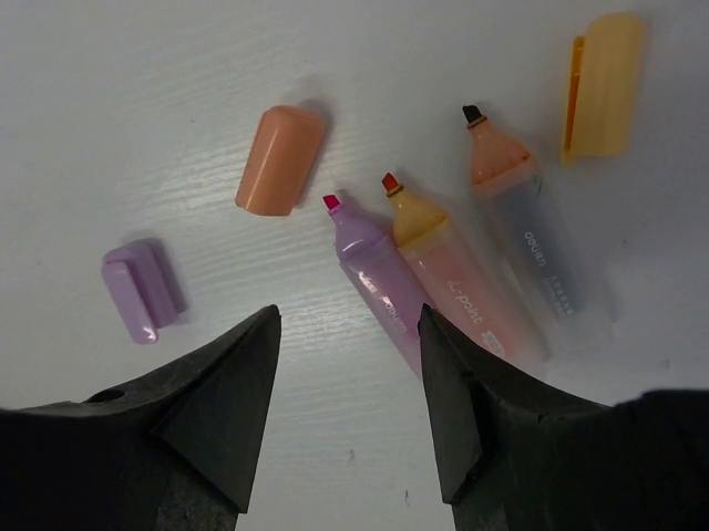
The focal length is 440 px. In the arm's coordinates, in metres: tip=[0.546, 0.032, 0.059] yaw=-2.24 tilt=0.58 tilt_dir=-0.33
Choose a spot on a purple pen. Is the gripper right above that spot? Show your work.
Purple pen: pixel (377, 267)
Spot straight below the gripper: (365, 288)
Error right in the image ≈ 0.005 m
Error up in the image ≈ 0.010 m
Image right, in the arm's axes = (cos(yaw), sin(yaw)) = (cos(-2.24), sin(-2.24)) = (-0.620, -0.784)
Image up, in the arm's axes = (-sin(yaw), cos(yaw)) = (0.784, -0.620)
Move = error right * image right + error up * image up = 0.005 * (-0.620, -0.784) + 0.010 * (0.784, -0.620) = (0.005, -0.010) m
Goal = tip + move = (0.546, 0.032) + (0.005, -0.010) = (0.551, 0.022) m
Length of the move = sqrt(0.005^2 + (-0.010)^2) = 0.011 m
Lined up (within 0.02 m)? 0.011 < 0.02, so yes
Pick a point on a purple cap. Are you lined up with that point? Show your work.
Purple cap: pixel (145, 290)
Spot straight below the gripper: (365, 288)
Error right in the image ≈ -0.101 m
Error up in the image ≈ -0.009 m
Image right, in the arm's axes = (cos(yaw), sin(yaw)) = (cos(-2.24), sin(-2.24)) = (-0.620, -0.784)
Image up, in the arm's axes = (-sin(yaw), cos(yaw)) = (0.784, -0.620)
Move = error right * image right + error up * image up = -0.101 * (-0.620, -0.784) + (-0.009) * (0.784, -0.620) = (0.056, 0.085) m
Goal = tip + move = (0.546, 0.032) + (0.056, 0.085) = (0.602, 0.117) m
Length of the move = sqrt(0.056^2 + 0.085^2) = 0.102 m
Lined up (within 0.02 m)? 0.102 >= 0.02, so no
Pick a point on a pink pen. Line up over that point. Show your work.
Pink pen: pixel (460, 290)
Spot straight below the gripper: (365, 288)
Error right in the image ≈ 0.036 m
Error up in the image ≈ 0.003 m
Image right, in the arm's axes = (cos(yaw), sin(yaw)) = (cos(-2.24), sin(-2.24)) = (-0.620, -0.784)
Image up, in the arm's axes = (-sin(yaw), cos(yaw)) = (0.784, -0.620)
Move = error right * image right + error up * image up = 0.036 * (-0.620, -0.784) + 0.003 * (0.784, -0.620) = (-0.020, -0.030) m
Goal = tip + move = (0.546, 0.032) + (-0.020, -0.030) = (0.526, 0.002) m
Length of the move = sqrt((-0.020)^2 + (-0.030)^2) = 0.036 m
Lined up already (within 0.02 m)? 0.036 >= 0.02, so no
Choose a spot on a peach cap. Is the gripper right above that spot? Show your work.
Peach cap: pixel (283, 158)
Spot straight below the gripper: (365, 288)
Error right in the image ≈ -0.029 m
Error up in the image ≈ 0.051 m
Image right, in the arm's axes = (cos(yaw), sin(yaw)) = (cos(-2.24), sin(-2.24)) = (-0.620, -0.784)
Image up, in the arm's axes = (-sin(yaw), cos(yaw)) = (0.784, -0.620)
Move = error right * image right + error up * image up = -0.029 * (-0.620, -0.784) + 0.051 * (0.784, -0.620) = (0.058, -0.009) m
Goal = tip + move = (0.546, 0.032) + (0.058, -0.009) = (0.604, 0.023) m
Length of the move = sqrt(0.058^2 + (-0.009)^2) = 0.059 m
Lined up (within 0.02 m)? 0.059 >= 0.02, so no
